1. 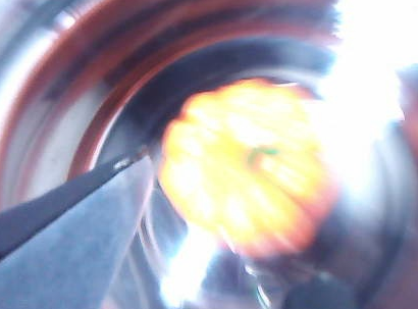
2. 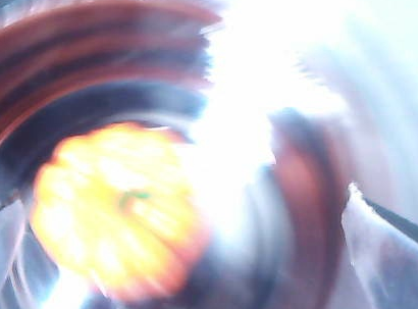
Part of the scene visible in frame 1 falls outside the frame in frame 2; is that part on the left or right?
left
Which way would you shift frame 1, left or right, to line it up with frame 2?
left
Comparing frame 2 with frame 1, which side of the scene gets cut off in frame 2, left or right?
left
